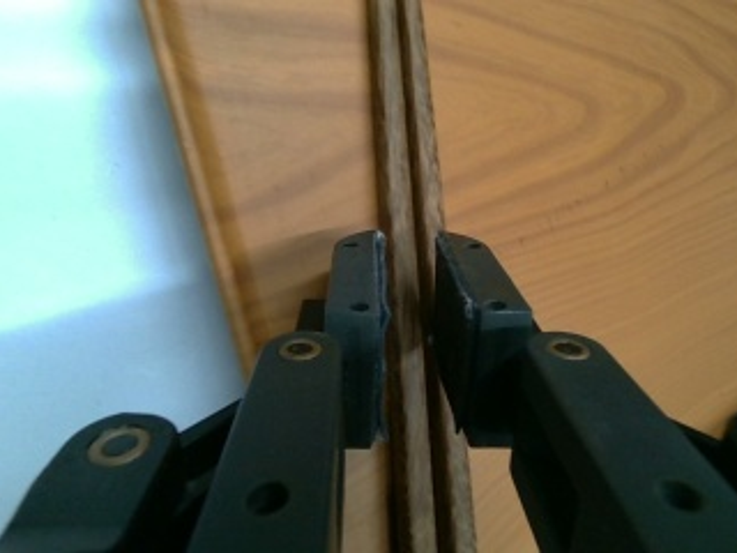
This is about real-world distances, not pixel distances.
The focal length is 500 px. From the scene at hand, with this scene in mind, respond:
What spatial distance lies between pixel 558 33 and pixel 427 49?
60 mm

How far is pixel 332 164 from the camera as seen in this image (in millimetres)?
111

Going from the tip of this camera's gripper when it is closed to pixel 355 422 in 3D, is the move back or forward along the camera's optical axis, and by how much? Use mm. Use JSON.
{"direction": "back", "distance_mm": 31}

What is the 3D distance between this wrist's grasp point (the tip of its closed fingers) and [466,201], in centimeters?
3.1

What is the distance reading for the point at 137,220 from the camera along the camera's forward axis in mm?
94

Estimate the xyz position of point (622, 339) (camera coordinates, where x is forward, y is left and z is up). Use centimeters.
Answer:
(15.5, -8.0, -2.0)

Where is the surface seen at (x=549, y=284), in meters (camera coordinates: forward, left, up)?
(0.141, -0.051, -0.002)

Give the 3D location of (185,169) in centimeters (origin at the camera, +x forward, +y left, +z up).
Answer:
(9.3, 3.4, 2.0)

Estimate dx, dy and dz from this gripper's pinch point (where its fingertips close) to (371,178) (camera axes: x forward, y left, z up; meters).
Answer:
(0.000, 0.011, 0.024)

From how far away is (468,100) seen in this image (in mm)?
136

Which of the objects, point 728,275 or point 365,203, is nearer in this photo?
point 365,203

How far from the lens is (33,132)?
87 millimetres

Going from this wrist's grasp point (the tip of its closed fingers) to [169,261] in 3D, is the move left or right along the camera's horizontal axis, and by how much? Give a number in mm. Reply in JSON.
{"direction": "left", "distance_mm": 50}

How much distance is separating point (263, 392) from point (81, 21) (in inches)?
3.20

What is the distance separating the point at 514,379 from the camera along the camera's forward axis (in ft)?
0.25

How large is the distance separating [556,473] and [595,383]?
0.040 ft

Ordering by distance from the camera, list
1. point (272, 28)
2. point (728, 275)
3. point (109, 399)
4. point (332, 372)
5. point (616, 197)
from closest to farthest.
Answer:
point (332, 372), point (109, 399), point (272, 28), point (616, 197), point (728, 275)

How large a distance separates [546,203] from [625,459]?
0.11m

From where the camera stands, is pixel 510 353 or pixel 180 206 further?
pixel 180 206

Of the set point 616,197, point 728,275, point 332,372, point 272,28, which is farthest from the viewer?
point 728,275

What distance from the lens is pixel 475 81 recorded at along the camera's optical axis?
5.45 inches

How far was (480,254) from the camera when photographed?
0.09 m

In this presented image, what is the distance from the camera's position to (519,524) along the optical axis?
12.6 cm

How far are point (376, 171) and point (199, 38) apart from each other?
45 mm

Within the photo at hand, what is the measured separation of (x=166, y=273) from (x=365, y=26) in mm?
76

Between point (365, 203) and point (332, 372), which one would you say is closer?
point (332, 372)

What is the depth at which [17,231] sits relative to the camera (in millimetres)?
84
